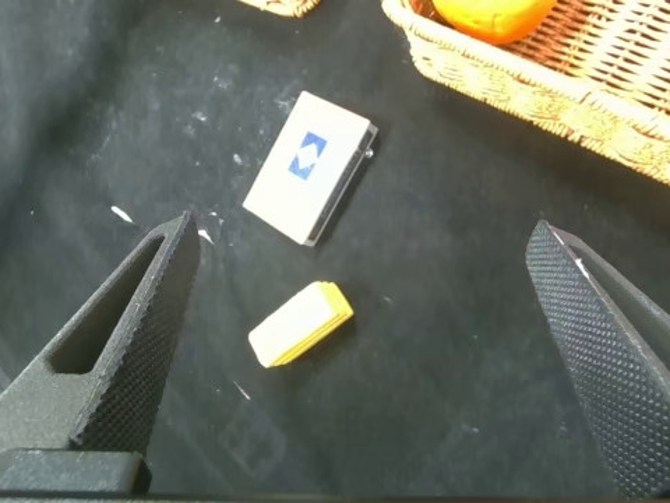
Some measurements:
[request] Please, the length of the yellow wrapped block in m?
[reply] 0.072 m
[request] Could a parallel gripper set to 0.016 m close around the yellow wrapped block? (yes/no)
[reply] no
[request] Work out how far the gold-edged card box is from the camera's viewpoint. (in m)
[reply] 0.328 m
